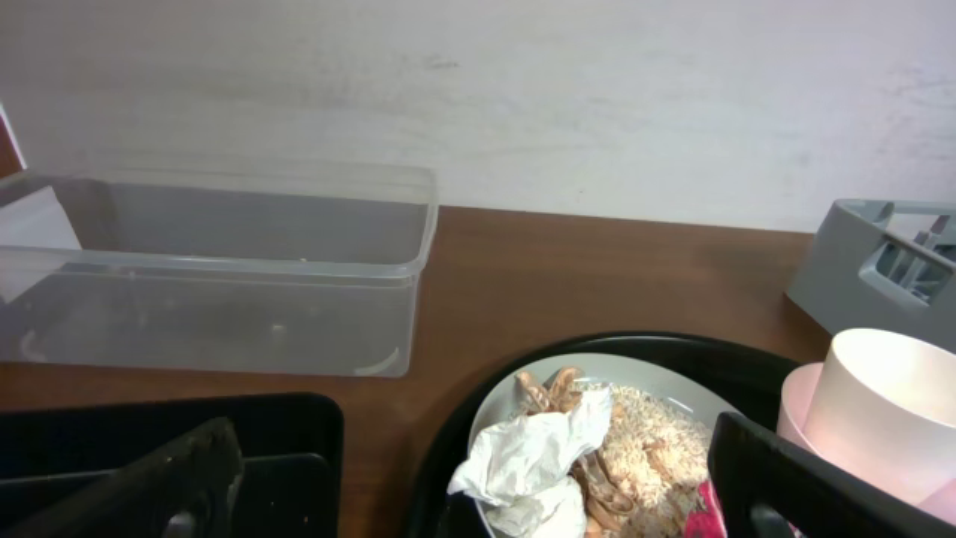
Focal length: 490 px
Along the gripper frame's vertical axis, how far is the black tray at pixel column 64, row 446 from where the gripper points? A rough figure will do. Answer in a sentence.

In the end effector's frame, the vertical correction needed to align with the black tray at pixel column 64, row 446 is 12 cm down.

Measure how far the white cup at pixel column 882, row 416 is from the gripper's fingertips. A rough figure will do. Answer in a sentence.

The separation between the fingertips and the white cup at pixel column 882, row 416 measures 25 cm.

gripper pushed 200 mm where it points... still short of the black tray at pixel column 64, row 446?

no

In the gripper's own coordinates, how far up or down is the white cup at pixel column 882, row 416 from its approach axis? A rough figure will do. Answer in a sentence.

The TCP, moving up or down in the gripper's frame to center on the white cup at pixel column 882, row 416, needs to go 10 cm down.

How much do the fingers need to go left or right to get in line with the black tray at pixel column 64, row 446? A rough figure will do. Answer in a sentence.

Laterally, the black tray at pixel column 64, row 446 lies away from the gripper tips by 22 cm to the left.

